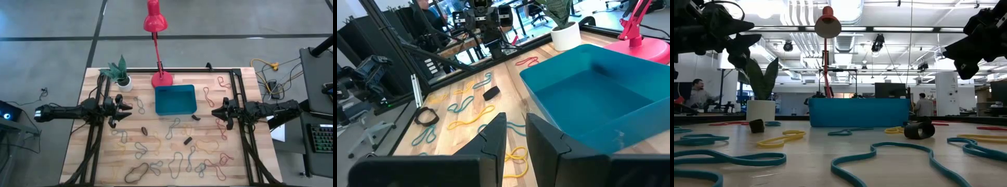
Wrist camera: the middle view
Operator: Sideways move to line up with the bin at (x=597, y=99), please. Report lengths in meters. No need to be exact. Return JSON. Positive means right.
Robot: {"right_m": 0.18}
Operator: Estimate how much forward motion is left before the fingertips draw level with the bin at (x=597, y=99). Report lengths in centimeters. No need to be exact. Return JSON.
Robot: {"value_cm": 21}
